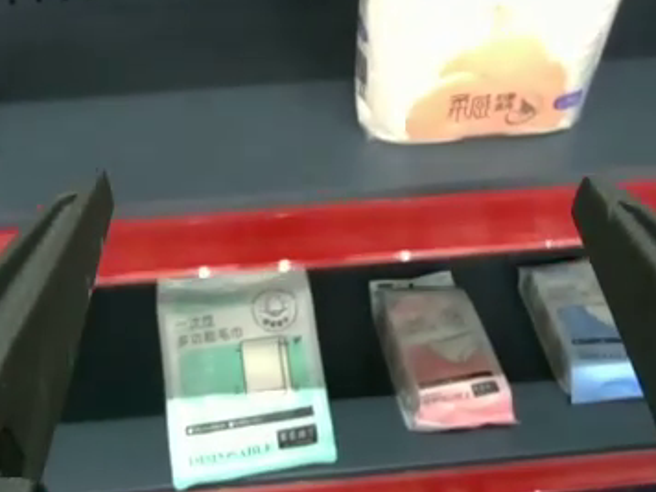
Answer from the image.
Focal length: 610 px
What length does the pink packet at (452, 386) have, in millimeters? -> ~177 mm
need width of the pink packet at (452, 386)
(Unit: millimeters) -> ~120 mm
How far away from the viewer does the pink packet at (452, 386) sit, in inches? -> ~27.1 in
